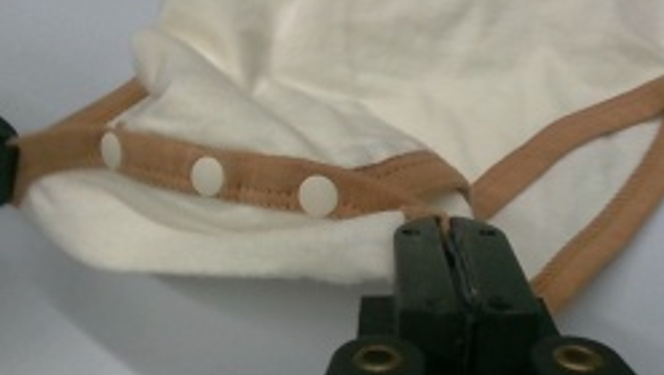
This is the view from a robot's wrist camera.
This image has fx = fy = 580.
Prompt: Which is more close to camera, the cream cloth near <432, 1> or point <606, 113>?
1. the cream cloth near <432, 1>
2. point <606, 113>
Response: 2

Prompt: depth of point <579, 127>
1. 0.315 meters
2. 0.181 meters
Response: 2

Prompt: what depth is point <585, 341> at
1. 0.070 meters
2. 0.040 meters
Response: 1

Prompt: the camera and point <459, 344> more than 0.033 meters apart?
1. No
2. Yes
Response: 2

